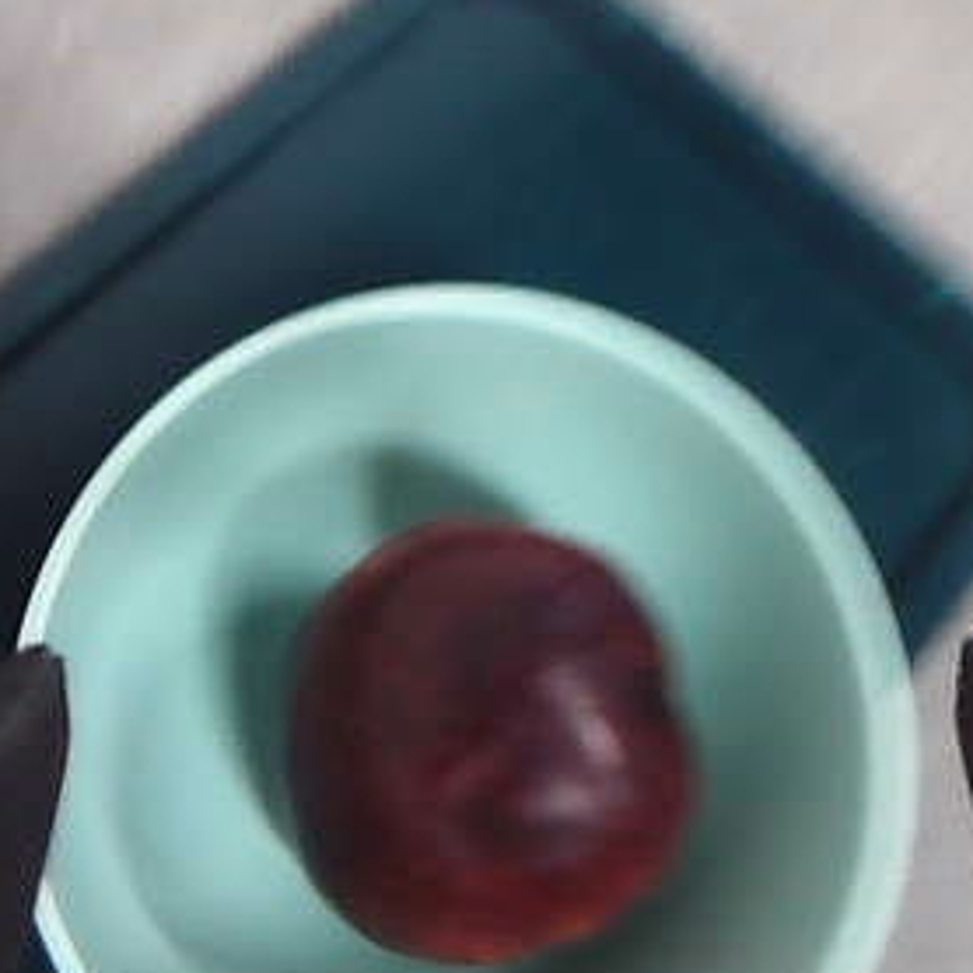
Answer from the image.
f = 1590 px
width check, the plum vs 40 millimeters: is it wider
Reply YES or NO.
YES
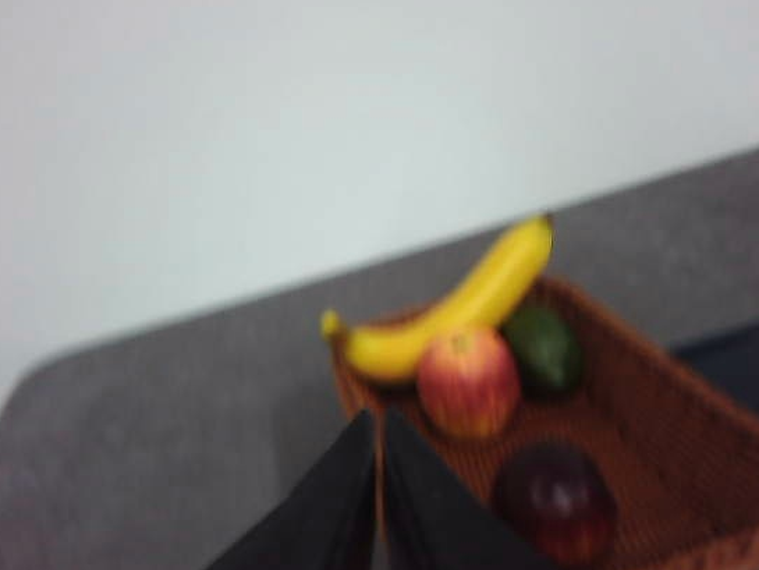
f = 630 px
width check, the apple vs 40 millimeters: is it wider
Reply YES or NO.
YES
